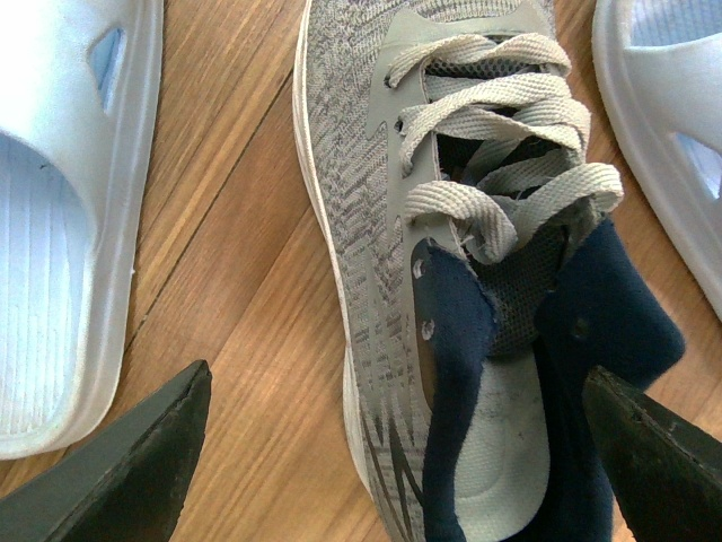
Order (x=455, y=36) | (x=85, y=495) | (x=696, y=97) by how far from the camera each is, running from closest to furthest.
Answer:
(x=85, y=495)
(x=455, y=36)
(x=696, y=97)

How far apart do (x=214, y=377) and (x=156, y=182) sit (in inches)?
3.42

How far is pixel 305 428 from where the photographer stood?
201 millimetres

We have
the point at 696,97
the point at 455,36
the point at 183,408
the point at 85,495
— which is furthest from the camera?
the point at 696,97

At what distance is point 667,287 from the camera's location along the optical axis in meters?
0.204

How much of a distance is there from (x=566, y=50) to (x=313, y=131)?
0.383 ft

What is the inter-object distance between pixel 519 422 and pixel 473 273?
0.087 metres

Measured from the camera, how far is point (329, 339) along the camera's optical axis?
0.199 meters

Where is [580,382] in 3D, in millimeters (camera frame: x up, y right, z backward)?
(-25, 53, -107)

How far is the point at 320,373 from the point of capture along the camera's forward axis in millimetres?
200

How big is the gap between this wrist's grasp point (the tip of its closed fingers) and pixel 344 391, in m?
0.100

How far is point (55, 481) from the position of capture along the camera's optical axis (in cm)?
6.3

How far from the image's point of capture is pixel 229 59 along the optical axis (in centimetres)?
18.4

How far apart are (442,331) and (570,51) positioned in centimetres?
16.3

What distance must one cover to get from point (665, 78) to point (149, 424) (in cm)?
19.5

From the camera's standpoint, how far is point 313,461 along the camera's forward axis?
7.99 inches

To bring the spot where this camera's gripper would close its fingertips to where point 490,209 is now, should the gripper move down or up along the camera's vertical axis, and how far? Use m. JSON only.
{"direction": "up", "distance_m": 0.037}

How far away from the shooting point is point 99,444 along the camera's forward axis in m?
0.071

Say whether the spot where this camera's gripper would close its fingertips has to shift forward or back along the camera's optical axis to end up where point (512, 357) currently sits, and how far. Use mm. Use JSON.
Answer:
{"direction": "forward", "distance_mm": 55}

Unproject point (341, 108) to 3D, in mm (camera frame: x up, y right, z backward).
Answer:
(55, -7, -146)

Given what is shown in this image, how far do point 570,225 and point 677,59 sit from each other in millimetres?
96

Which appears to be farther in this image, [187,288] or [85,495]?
[187,288]

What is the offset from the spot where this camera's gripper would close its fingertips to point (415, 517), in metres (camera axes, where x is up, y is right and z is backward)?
(-0.043, 0.007, -0.021)

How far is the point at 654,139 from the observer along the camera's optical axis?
0.175 metres

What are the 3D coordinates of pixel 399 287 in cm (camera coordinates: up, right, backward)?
(-0.3, 1.0, -11.2)

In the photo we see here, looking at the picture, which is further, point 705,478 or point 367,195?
point 367,195

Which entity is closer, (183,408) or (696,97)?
(183,408)
